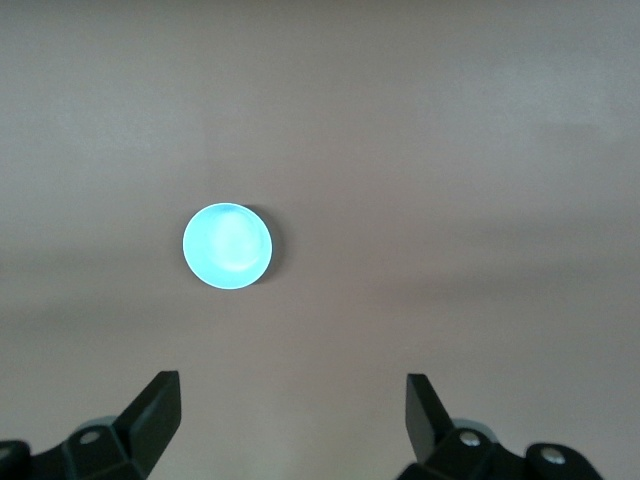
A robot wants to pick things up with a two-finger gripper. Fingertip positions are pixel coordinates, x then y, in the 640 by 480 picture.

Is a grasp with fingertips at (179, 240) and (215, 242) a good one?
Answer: Yes

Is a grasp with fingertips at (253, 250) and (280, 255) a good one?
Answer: Yes

